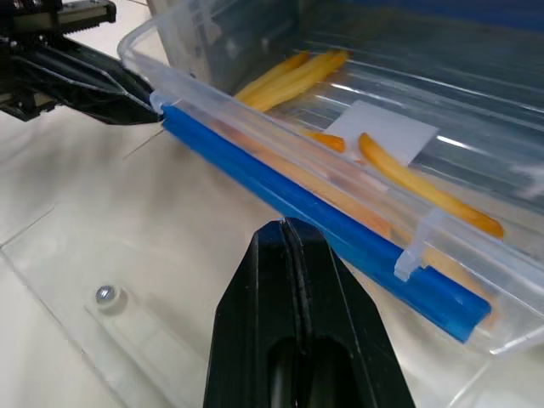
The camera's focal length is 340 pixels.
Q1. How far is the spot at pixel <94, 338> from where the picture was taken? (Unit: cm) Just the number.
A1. 15.8

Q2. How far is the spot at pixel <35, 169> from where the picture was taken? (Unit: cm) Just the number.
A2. 25.8

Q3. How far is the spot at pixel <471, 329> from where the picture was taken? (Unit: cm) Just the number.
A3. 9.1

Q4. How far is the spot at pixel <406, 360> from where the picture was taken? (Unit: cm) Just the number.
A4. 13.0

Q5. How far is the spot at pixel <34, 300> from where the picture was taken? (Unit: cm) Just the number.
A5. 17.8

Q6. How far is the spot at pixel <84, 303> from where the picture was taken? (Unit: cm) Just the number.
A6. 17.1

